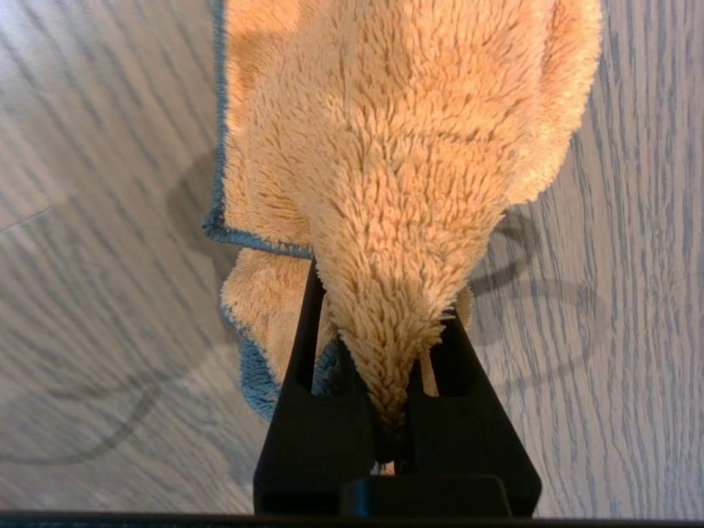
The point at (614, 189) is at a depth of 17.7 cm.
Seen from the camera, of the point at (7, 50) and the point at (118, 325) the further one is the point at (118, 325).
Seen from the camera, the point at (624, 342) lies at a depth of 21.3 cm.
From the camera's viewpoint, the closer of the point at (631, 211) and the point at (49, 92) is the point at (49, 92).
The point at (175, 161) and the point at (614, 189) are 15.7 cm apart.
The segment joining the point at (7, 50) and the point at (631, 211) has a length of 21.7 cm.
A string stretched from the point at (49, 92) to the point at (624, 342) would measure 24.3 cm.
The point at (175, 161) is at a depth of 14.8 cm.
